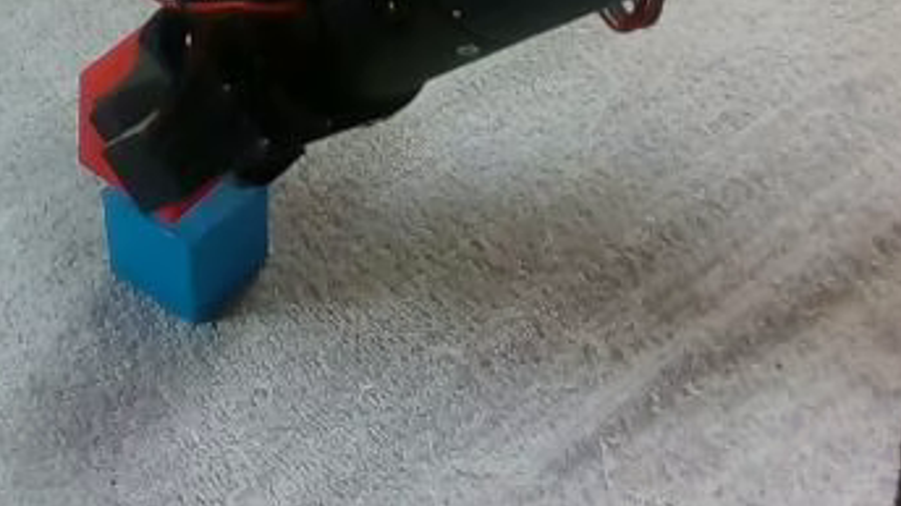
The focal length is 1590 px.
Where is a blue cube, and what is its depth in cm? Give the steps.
Location: (192, 263)
Edges: (108, 251), (265, 251)
Size in pixels = 265 - 108 = 157 px
Physical size ≈ 5.2 cm
Distance from the camera = focal length * physical size / size in pixels = 1590 * 5.2 / 157 = 52.7 cm
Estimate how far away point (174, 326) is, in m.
0.52
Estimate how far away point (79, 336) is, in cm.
52.1
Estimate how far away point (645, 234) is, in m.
0.55
